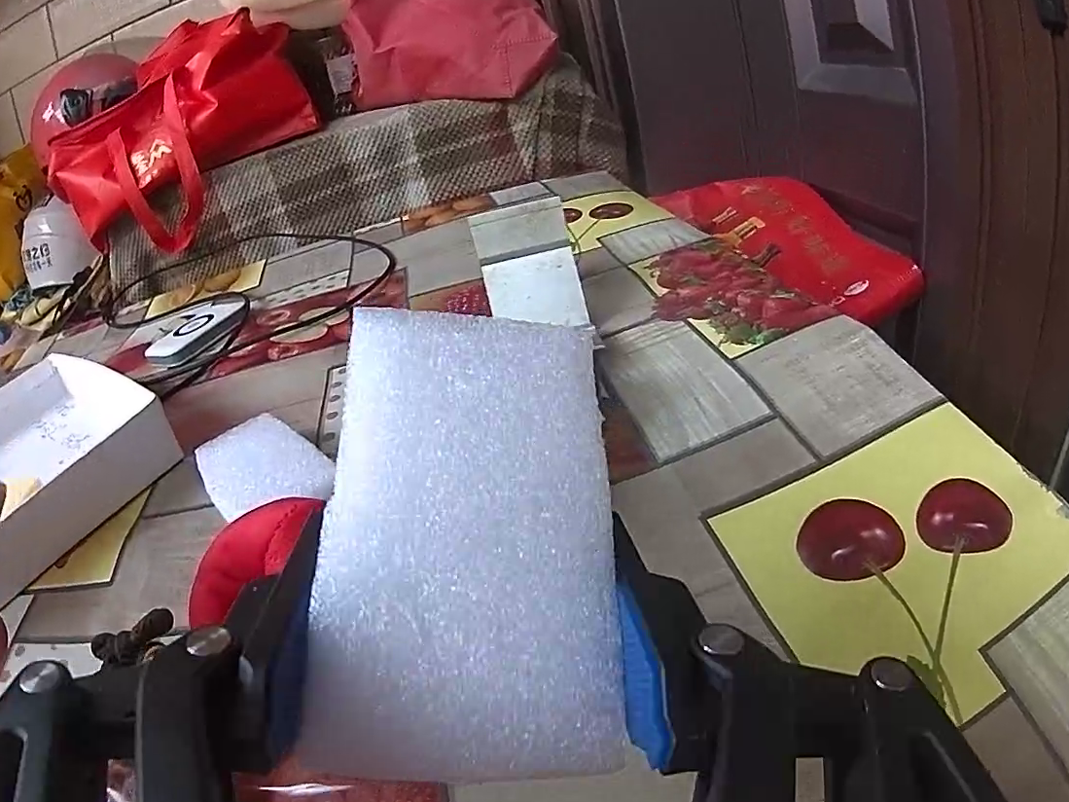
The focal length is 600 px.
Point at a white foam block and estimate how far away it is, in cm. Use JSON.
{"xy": [471, 529], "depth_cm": 10.1}
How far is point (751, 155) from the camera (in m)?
0.715
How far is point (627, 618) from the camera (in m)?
0.087
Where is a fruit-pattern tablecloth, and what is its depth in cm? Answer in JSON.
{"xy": [908, 491], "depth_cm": 17.1}
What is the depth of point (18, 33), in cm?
82.4
